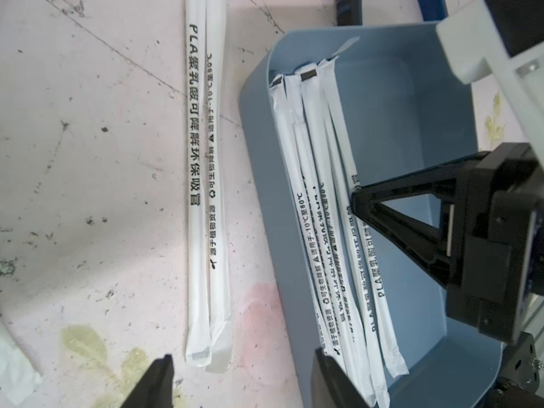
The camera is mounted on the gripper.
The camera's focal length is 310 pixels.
The straight-line distance between the gripper tips and the shallow blue-grey plastic storage box near column 404, row 99 is 25 centimetres.
